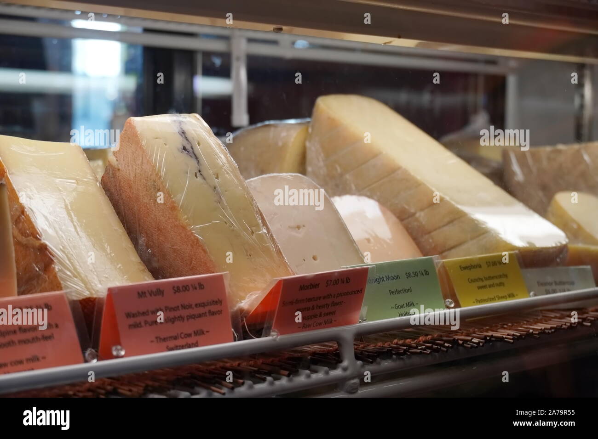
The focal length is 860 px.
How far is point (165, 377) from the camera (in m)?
0.554
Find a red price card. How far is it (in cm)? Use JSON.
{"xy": [165, 316], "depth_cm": 54.5}
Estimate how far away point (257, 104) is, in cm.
101.8
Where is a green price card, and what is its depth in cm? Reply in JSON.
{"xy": [402, 288], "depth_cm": 65.3}
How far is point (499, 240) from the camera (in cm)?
78.0
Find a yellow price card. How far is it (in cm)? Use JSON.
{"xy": [486, 278], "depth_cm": 71.6}
